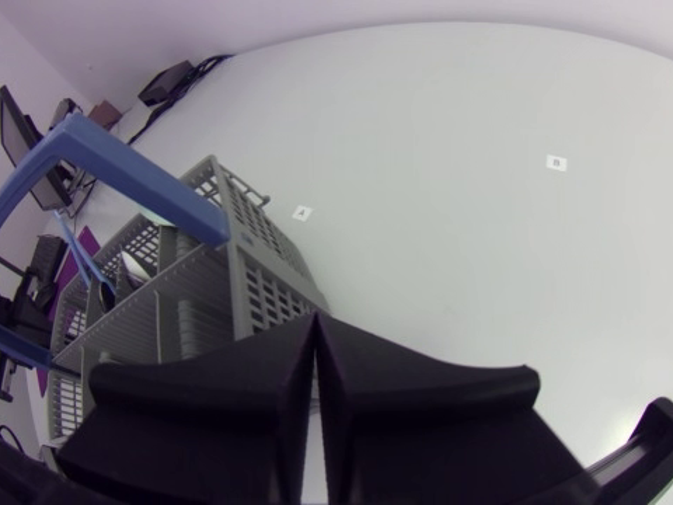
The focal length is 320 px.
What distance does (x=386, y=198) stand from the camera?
0.870ft

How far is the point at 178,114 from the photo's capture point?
629 mm

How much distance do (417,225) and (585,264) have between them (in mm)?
133

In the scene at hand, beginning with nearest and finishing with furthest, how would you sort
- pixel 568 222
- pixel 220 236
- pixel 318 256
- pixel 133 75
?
pixel 220 236, pixel 568 222, pixel 318 256, pixel 133 75

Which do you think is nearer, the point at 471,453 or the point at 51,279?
the point at 471,453

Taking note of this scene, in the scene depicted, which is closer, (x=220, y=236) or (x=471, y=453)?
(x=471, y=453)

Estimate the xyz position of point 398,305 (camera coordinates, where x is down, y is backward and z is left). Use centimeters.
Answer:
(3.7, -21.8, -4.4)

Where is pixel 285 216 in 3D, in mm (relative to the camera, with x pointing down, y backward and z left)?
(-35, -306, 50)

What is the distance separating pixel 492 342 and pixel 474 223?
8.9cm

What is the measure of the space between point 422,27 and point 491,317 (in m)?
0.431

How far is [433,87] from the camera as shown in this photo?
308mm

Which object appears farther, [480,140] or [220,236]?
[480,140]

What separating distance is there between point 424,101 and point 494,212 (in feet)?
0.518

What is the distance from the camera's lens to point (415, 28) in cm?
39.0

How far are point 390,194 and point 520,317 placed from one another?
0.146 metres

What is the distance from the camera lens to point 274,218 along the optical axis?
0.311 m

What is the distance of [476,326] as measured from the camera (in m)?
0.188

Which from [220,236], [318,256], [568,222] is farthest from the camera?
[318,256]

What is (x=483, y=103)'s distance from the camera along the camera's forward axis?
0.269 m

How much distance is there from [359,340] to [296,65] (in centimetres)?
52.9

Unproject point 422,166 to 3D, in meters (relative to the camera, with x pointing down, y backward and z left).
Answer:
(-0.074, -0.265, -0.076)

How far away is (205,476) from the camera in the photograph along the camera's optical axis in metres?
0.032

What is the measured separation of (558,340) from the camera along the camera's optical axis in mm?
159
